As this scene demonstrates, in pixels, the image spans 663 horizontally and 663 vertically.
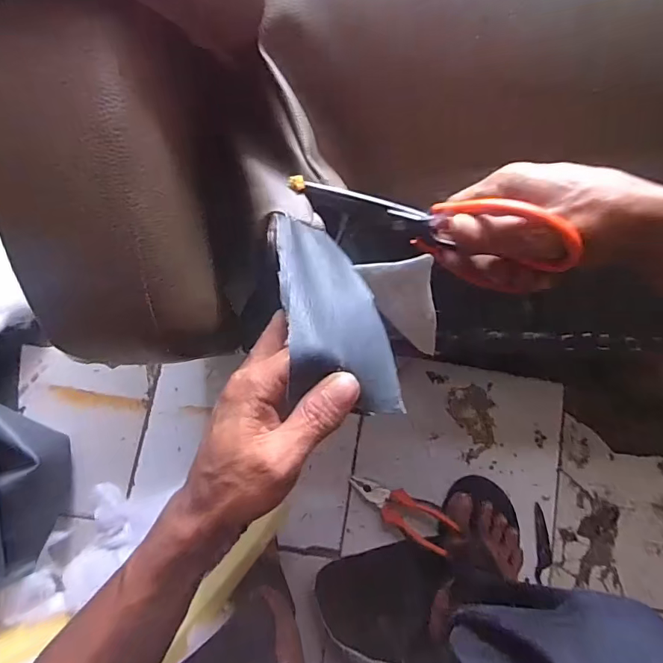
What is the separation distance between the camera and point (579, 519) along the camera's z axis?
0.67 metres

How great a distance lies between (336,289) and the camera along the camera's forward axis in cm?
29.4

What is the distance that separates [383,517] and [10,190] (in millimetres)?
554

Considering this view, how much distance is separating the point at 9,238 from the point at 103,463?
0.47m

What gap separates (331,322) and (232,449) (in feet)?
0.30

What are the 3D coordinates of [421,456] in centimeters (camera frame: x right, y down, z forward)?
(13.0, 18.0, 66.6)

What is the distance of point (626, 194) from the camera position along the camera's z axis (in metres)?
0.28

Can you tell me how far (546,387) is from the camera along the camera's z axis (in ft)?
2.27

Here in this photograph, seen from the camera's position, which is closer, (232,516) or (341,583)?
(232,516)

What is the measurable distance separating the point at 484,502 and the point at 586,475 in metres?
0.17

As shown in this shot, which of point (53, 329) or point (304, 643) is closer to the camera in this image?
point (53, 329)

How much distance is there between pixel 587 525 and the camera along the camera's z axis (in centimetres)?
66.6

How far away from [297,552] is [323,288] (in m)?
0.48

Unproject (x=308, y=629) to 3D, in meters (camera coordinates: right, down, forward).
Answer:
(-0.030, 0.391, 0.607)

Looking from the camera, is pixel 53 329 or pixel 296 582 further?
pixel 296 582

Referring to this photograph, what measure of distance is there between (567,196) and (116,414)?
593 mm

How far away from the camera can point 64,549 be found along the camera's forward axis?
0.60 metres

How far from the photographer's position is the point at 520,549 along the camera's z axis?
642 mm

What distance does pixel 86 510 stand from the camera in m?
0.62

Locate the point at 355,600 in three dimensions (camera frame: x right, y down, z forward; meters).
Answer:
(0.031, 0.359, 0.618)

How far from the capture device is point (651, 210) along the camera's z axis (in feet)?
0.89
